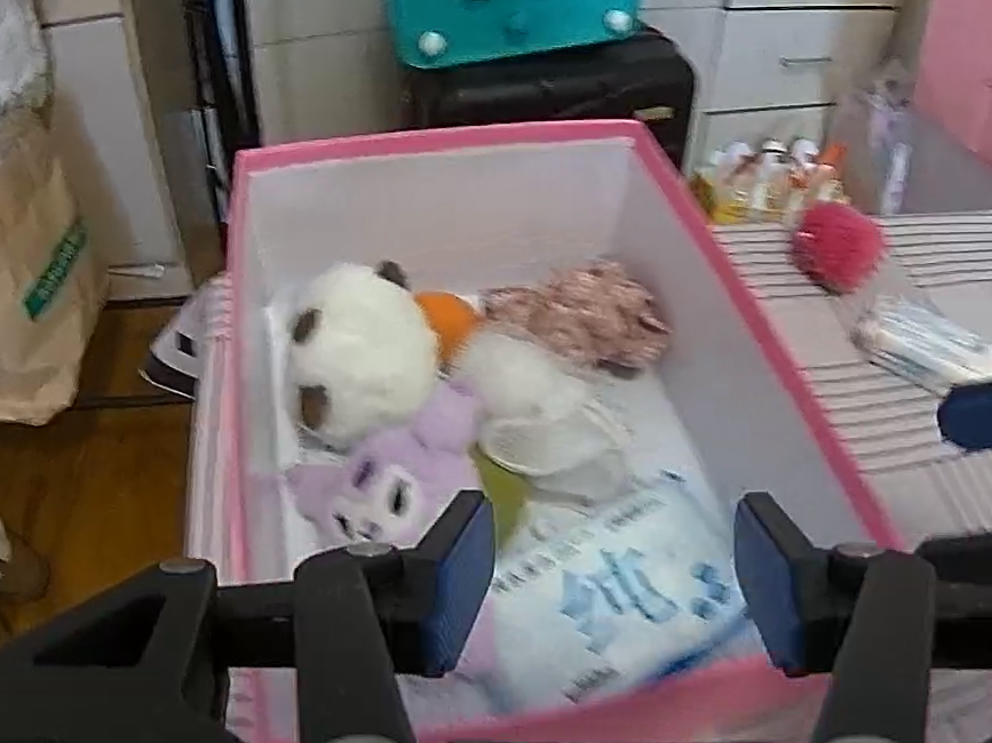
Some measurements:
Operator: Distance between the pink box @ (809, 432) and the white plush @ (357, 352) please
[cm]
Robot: I'd say 18.8 cm.
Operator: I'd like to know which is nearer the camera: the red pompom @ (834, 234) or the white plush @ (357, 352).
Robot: The white plush sits closer.
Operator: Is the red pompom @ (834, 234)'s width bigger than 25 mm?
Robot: yes
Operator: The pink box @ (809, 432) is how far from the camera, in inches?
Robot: It's about 11.9 in away.
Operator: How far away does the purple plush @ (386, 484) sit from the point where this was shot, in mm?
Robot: Its depth is about 307 mm.
